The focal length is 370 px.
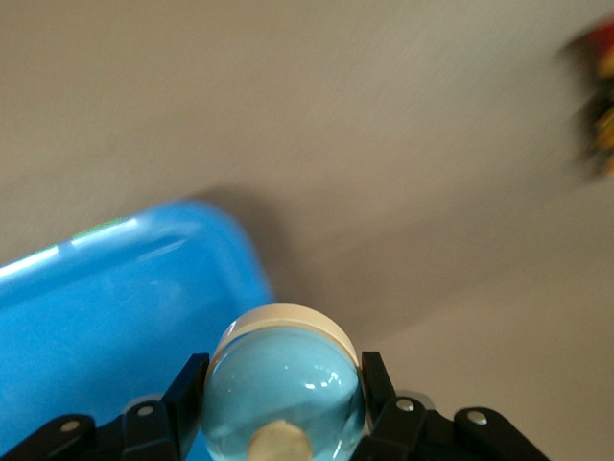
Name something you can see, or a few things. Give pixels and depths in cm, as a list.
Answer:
- light blue bell [283,379]: 11.7 cm

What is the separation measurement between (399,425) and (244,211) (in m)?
0.14

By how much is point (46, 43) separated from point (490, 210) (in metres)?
0.26

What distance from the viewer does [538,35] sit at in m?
0.20

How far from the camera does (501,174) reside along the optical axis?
0.21 metres

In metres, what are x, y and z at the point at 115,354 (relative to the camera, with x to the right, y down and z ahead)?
(-0.120, 0.076, 0.227)

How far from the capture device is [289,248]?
220mm

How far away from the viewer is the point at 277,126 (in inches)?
8.08

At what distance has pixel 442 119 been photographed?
20.6 cm

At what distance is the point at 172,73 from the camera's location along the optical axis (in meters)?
0.20

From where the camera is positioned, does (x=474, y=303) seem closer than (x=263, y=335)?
No

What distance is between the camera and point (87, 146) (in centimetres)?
20.5

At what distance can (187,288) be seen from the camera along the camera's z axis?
22.0 cm

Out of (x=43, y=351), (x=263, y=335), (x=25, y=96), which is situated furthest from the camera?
(x=43, y=351)

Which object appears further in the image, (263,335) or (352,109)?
(352,109)

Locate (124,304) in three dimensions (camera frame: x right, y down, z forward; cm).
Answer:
(-11.1, 4.4, 22.1)

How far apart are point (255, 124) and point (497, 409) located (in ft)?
0.79

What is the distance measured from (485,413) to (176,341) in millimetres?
181
